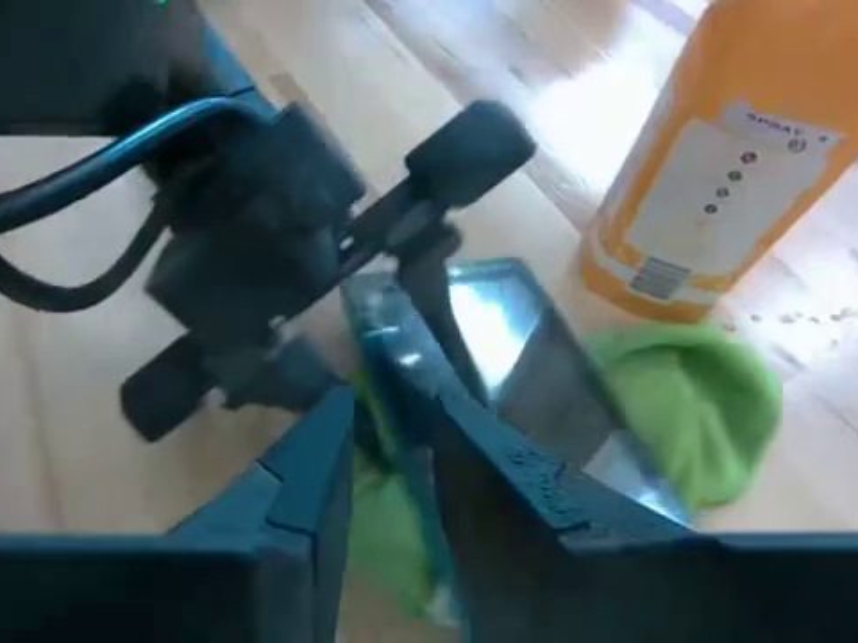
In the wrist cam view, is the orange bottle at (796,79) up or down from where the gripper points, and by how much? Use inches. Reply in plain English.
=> Seen from the wrist camera, the orange bottle at (796,79) sits off the gripper axis vertically, at 2.5 inches up.
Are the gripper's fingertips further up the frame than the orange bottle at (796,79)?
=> No.
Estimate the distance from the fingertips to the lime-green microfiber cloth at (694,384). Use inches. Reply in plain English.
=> Distance from the fingertips to the lime-green microfiber cloth at (694,384): 8.9 inches.
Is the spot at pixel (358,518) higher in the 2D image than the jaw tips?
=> No.
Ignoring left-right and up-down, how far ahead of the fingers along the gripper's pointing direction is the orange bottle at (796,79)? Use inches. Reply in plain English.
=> Projected onto the approach axis, the distance from the fingertips to the orange bottle at (796,79) comes to 4.7 inches.
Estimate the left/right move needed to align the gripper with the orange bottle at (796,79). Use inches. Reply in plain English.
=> The lateral offset of the orange bottle at (796,79) from the gripper fingertips is 5.6 inches right.
